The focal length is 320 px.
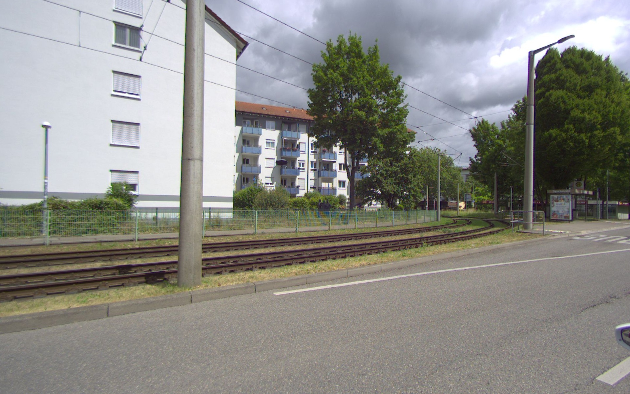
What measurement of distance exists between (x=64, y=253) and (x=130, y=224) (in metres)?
4.96

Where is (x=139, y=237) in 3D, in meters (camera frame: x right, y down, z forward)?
(-6.69, 1.37, 12.15)

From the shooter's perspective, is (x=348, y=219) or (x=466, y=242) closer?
(x=466, y=242)

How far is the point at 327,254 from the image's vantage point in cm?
901

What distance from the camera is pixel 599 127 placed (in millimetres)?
25081

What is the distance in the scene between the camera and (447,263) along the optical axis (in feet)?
25.3

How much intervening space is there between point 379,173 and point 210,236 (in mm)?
21567

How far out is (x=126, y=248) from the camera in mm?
10164

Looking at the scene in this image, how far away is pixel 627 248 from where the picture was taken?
10856 mm

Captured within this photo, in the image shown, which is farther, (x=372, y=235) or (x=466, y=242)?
(x=372, y=235)

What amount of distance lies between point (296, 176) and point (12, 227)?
39.3 m

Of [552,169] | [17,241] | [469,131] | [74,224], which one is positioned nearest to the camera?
[17,241]

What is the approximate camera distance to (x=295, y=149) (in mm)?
48631

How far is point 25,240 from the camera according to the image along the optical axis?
10.1 metres

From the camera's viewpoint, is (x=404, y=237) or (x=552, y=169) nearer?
(x=404, y=237)

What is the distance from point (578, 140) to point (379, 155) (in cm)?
1627

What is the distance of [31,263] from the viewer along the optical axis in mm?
7840

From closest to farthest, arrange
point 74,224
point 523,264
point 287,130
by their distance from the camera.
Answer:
point 523,264, point 74,224, point 287,130

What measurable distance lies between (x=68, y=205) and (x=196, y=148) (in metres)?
10.8

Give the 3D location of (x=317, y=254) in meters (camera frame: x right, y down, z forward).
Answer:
(0.00, 1.44, 8.75)

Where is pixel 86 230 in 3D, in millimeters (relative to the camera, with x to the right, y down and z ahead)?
(-9251, 1208, 12956)

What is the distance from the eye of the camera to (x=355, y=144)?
2502cm

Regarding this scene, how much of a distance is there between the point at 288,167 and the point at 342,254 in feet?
130
